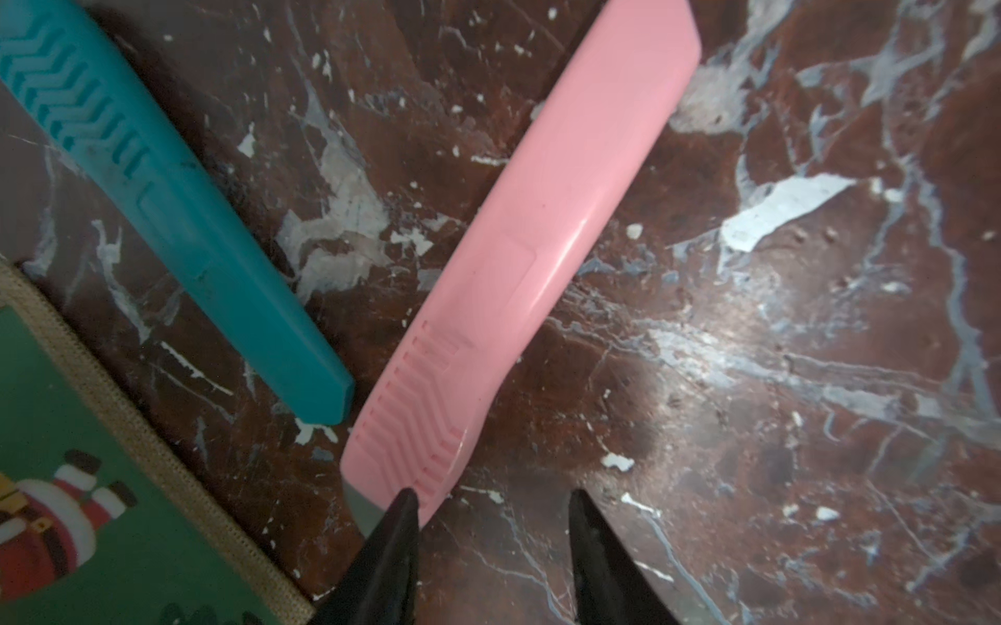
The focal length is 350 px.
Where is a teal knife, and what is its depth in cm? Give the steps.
Location: (163, 217)
Opposite edges: (141, 236), (210, 177)
Apparent size = √((210 − 141)² + (236 − 177)²) = 91 px
Actual size ≈ 2.7 cm
Distance = focal length × actual size ÷ apparent size = 350 × 2.7 ÷ 91 = 10.4 cm
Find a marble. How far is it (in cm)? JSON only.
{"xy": [757, 379], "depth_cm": 9.2}
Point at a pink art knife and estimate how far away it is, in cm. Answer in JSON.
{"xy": [521, 261], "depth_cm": 8.6}
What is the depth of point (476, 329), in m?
0.09
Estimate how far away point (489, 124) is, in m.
0.09
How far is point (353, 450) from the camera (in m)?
0.10
